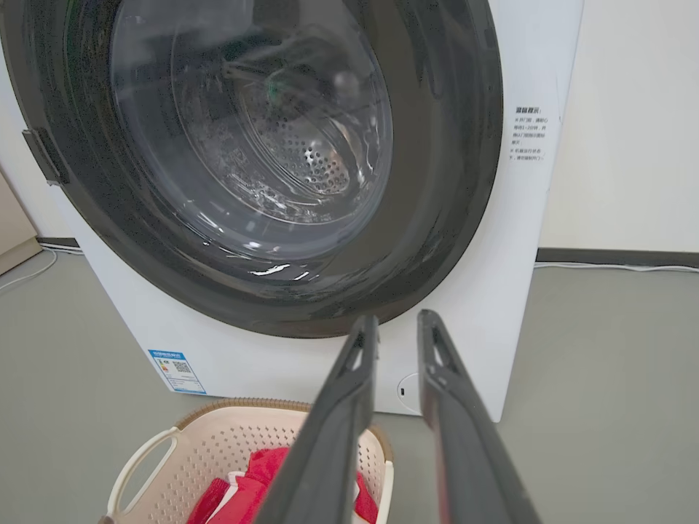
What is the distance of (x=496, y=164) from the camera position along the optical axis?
0.930 feet

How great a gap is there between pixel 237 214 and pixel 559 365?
1.970 ft

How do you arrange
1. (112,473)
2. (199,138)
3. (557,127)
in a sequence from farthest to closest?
1. (112,473)
2. (199,138)
3. (557,127)

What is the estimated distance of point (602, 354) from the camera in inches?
24.24

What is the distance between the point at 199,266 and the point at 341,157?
22.8 cm

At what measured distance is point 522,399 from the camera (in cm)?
57.1

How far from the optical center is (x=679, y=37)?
0.509 meters

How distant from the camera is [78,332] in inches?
37.16

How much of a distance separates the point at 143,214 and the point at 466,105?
1.276ft

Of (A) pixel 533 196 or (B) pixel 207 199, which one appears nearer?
(A) pixel 533 196

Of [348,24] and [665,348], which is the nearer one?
[348,24]

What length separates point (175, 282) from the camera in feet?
1.586

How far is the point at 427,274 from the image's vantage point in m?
0.359

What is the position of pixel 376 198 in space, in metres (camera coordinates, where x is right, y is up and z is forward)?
(0.027, 0.064, 0.359)

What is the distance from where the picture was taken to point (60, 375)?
828mm

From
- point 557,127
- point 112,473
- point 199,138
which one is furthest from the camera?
point 112,473

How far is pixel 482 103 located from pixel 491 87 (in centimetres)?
1.2

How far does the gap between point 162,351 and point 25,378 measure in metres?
0.467

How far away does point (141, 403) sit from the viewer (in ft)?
2.343

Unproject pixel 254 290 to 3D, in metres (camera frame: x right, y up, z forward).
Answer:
(-0.116, -0.035, 0.458)

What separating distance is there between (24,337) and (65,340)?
135 mm

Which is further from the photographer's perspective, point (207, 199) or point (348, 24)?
point (207, 199)

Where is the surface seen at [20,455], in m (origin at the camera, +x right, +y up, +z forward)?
(-0.579, -0.341, 0.663)
